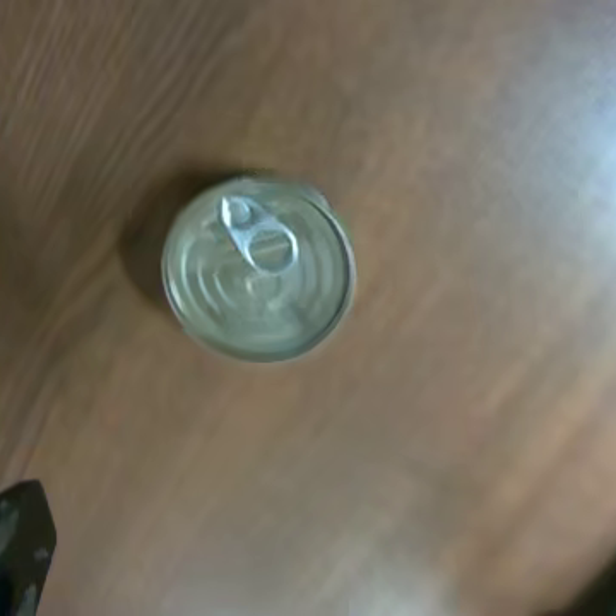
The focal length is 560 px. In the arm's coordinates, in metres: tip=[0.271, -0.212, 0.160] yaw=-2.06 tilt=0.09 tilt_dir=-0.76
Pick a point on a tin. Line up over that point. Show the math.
Tin: at (257, 271)
Where the gripper would land: (335, 281)
Gap right in the picture ≈ -0.031 m
Gap up in the picture ≈ 0.005 m
Picture right, in the arm's axes = (cos(yaw), sin(yaw)) = (cos(-2.06), sin(-2.06)) = (-0.470, -0.883)
Picture up, in the arm's axes = (-sin(yaw), cos(yaw)) = (0.883, -0.470)
Move = gap right × picture right + gap up × picture up = -0.031 × (-0.470, -0.883) + 0.005 × (0.883, -0.470) = (0.019, 0.025) m
New position = tip + move = (0.271, -0.212) + (0.019, 0.025) = (0.290, -0.187) m
Distance to move = √(0.019² + 0.025²) = 0.031 m
Lined up already (within 0.02 m)? 0.031 ≥ 0.02, so no
